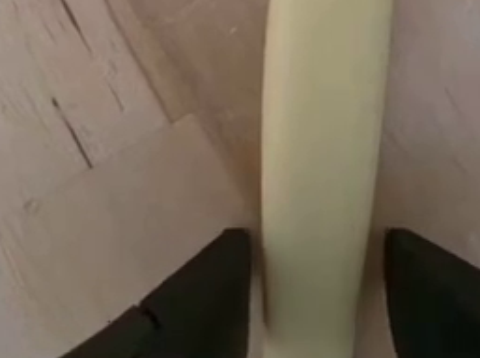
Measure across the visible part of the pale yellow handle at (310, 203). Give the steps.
Physical size ~ 1.8 cm
Endpoints: (262, 200), (370, 208)
Size in the image = sqrt((370 - 262)**2 + (208 - 200)**2) = 108 px
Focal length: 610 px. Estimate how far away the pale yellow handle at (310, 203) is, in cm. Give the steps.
Depth = focal length * physical size / size in the image = 610 * 1.8 / 108 = 10.2 cm
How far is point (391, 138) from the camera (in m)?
0.106
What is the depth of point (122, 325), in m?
0.071
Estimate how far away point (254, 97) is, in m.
0.105
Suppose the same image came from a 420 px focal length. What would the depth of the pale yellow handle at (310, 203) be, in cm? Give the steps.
Depth = focal length * physical size / size in the image = 420 * 1.8 / 108 = 7.0 cm
